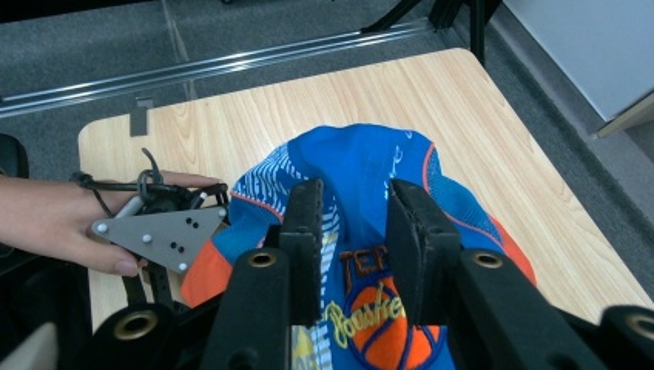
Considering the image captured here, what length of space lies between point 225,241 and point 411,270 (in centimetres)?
14.3

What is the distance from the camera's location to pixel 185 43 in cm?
132.8

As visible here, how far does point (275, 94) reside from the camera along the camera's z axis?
48.2cm

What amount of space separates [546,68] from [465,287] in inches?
65.62

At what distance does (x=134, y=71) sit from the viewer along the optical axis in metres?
1.244

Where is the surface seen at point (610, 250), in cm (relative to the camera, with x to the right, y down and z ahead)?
(36.2, 8.4, 42.5)

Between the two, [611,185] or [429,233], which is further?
[611,185]

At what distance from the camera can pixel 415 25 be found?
4.854 ft

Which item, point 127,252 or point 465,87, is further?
point 465,87

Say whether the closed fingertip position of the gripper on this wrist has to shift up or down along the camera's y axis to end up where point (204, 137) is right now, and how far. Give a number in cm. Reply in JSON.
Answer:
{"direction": "up", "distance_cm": 6.8}

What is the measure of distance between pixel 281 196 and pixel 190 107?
34.7cm

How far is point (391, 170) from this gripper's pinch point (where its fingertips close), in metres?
0.058

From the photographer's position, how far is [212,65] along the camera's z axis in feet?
4.244

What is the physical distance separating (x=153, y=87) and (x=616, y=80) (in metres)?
1.673

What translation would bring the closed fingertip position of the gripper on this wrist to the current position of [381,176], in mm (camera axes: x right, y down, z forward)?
(16, -10, 41)

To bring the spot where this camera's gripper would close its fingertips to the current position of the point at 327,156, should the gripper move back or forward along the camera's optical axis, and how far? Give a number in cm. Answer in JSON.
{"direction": "forward", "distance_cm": 3.1}

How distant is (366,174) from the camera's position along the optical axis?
142 millimetres

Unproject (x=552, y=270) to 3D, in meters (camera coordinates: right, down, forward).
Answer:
(0.274, 0.104, 0.403)

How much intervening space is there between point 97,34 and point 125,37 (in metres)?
0.106

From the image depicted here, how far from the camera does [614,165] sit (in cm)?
125.9

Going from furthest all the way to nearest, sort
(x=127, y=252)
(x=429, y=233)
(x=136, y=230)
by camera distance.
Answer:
(x=127, y=252) > (x=136, y=230) > (x=429, y=233)

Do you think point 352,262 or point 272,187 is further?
point 272,187

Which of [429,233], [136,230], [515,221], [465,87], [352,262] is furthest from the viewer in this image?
[465,87]

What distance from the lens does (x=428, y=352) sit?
10.7 cm

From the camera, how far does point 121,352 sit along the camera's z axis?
5.1cm

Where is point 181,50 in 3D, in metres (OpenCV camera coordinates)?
(-0.571, -0.530, 1.313)

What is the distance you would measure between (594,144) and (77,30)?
206.6cm
